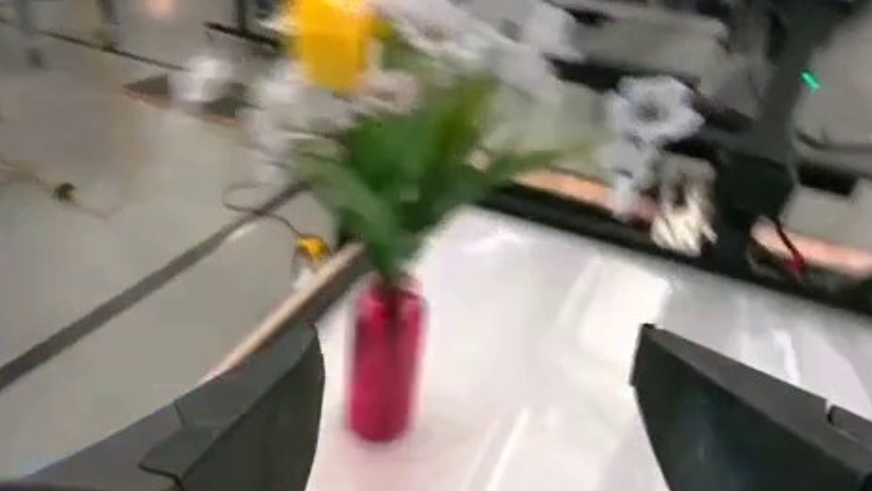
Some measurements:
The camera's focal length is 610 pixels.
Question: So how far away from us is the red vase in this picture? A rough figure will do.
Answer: 428 mm.

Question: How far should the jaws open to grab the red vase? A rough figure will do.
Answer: 49 mm.

